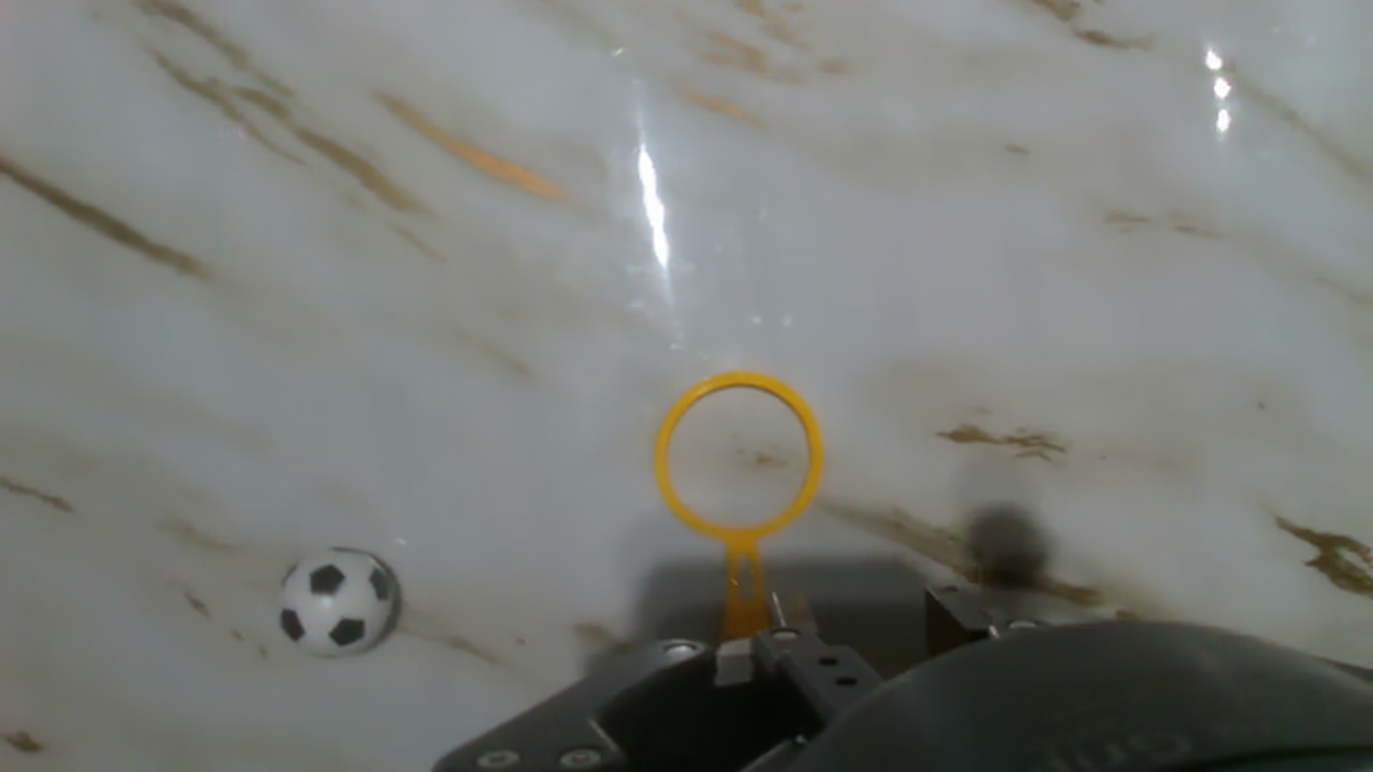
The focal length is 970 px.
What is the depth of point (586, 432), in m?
0.340
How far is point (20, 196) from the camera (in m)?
0.328
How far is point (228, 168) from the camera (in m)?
0.331
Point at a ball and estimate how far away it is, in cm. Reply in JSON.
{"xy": [340, 588], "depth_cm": 30.7}
